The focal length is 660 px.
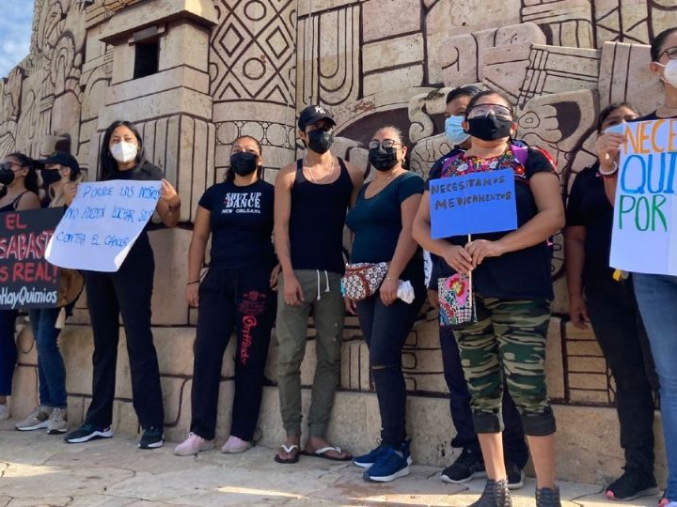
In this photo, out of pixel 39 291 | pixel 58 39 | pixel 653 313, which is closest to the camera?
pixel 653 313

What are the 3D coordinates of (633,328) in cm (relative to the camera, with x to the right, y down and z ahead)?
(126, 32, 284)

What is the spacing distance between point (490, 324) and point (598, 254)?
2.28ft

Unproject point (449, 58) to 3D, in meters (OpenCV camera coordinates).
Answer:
(0.69, -1.21, 4.12)

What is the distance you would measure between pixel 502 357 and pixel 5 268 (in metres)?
3.50

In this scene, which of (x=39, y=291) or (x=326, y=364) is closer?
(x=326, y=364)

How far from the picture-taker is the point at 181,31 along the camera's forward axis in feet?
15.3

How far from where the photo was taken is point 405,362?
11.6ft

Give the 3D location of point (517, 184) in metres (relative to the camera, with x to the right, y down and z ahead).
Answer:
(0.69, -0.27, 2.55)

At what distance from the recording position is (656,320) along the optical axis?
2412 millimetres

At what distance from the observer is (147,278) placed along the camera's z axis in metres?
4.00

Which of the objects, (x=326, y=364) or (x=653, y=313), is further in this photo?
(x=326, y=364)

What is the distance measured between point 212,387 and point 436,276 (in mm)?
1574

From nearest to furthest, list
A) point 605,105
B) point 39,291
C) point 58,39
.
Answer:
point 605,105
point 39,291
point 58,39

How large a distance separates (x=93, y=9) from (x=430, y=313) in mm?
4198

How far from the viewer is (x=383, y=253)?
3.29m

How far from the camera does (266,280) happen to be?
3776 mm

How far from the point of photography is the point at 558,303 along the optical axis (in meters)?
3.32

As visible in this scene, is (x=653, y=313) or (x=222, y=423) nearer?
(x=653, y=313)

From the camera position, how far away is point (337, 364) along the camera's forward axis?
3.60 meters

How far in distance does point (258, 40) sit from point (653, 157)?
3190mm

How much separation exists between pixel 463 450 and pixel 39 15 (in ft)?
21.5

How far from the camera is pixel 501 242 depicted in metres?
2.45
